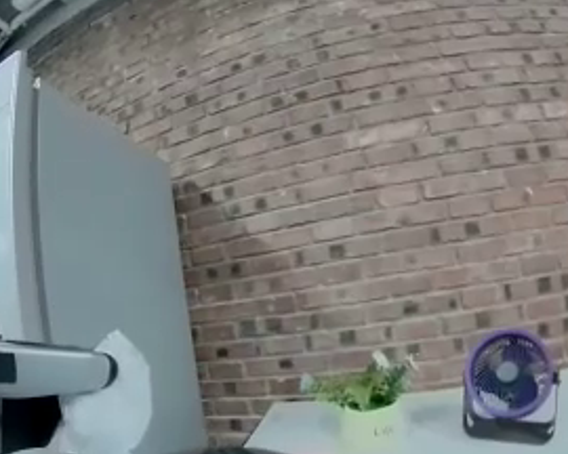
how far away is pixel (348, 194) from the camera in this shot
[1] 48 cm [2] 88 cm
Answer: [2]
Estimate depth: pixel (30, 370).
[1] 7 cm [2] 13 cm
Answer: [2]
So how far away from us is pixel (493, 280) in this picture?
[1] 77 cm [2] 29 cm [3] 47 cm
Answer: [1]
